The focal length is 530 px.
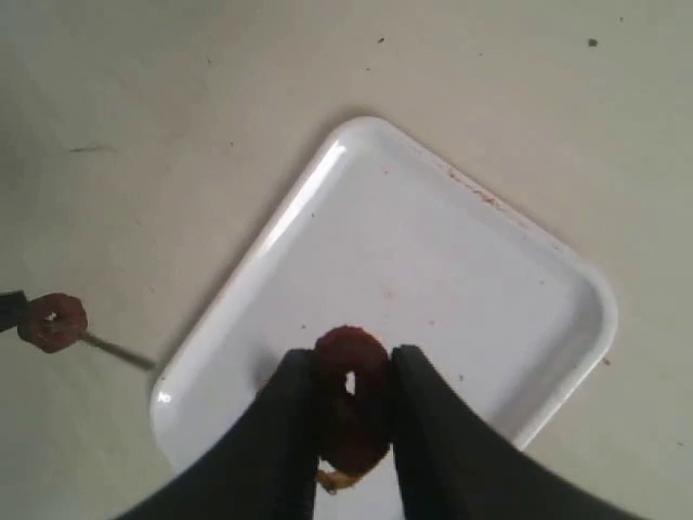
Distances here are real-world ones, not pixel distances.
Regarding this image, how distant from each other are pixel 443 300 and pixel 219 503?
23.6 centimetres

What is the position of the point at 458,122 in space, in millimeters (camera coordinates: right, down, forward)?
(65, -66, 305)

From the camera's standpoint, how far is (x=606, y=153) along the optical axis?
26.6cm

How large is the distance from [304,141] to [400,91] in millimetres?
71

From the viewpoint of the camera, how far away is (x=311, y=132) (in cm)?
35.3

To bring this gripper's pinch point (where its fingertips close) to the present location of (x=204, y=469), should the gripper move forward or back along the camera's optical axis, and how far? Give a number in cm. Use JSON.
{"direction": "back", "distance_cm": 4.7}

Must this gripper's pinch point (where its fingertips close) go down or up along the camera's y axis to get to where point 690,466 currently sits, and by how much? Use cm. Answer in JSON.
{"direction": "down", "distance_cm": 6.3}

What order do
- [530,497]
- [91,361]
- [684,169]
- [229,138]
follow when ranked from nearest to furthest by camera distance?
[530,497]
[684,169]
[229,138]
[91,361]

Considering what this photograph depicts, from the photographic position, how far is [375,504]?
0.290 metres

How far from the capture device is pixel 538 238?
271mm

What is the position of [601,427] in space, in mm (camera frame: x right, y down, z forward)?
(117, 86, 246)

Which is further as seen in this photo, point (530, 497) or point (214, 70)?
point (214, 70)

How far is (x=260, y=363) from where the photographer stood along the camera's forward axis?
0.339 meters

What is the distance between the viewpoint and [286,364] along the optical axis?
10.7 centimetres

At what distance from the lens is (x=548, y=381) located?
0.847 ft

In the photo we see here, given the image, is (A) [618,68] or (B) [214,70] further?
(B) [214,70]

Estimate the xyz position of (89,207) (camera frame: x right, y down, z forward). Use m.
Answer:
(-0.213, -0.026, 0.448)

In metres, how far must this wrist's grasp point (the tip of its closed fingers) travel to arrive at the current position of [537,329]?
0.173

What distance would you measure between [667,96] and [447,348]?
0.163 meters

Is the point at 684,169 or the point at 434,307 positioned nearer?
the point at 684,169

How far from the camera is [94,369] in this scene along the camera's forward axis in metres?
0.413

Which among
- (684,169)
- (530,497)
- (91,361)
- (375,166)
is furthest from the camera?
(91,361)

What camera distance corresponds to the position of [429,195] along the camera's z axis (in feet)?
0.997

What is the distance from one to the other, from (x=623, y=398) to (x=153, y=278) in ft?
1.028

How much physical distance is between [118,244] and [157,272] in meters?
0.051

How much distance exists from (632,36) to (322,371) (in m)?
0.255

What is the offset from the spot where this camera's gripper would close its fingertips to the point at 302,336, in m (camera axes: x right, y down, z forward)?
(-0.027, 0.026, 0.208)
